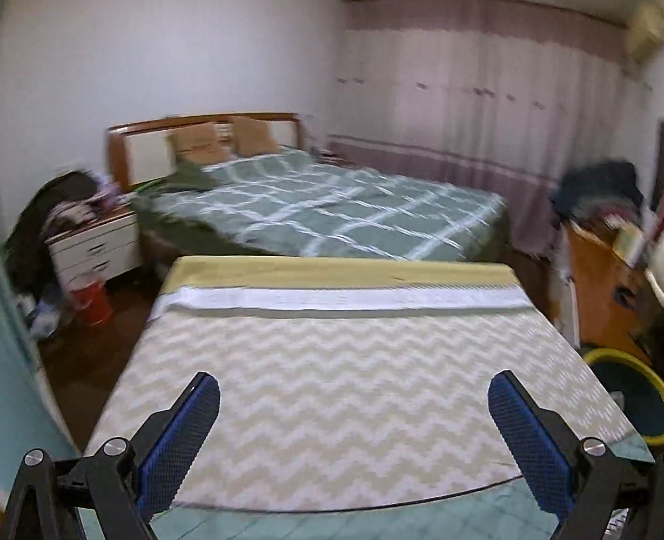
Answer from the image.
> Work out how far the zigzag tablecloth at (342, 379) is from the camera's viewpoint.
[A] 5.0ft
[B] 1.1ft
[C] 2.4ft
B
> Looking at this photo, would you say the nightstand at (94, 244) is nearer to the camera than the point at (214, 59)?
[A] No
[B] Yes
B
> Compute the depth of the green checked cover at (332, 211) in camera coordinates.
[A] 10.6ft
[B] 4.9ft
B
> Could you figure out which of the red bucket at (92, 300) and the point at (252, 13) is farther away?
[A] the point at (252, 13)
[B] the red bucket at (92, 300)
A
